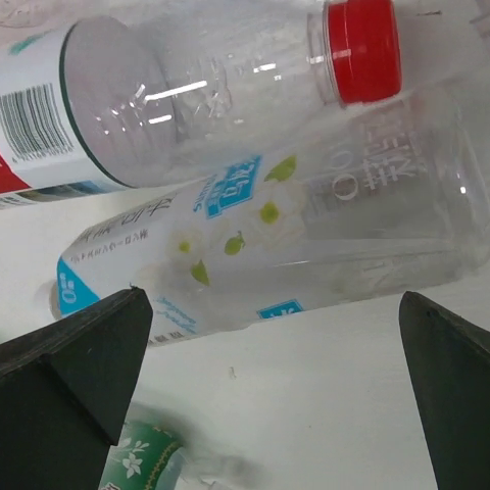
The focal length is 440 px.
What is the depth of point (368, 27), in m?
0.125
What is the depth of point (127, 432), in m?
0.274
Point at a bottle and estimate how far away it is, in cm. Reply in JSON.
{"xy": [345, 219], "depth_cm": 13.8}
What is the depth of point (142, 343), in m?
0.143
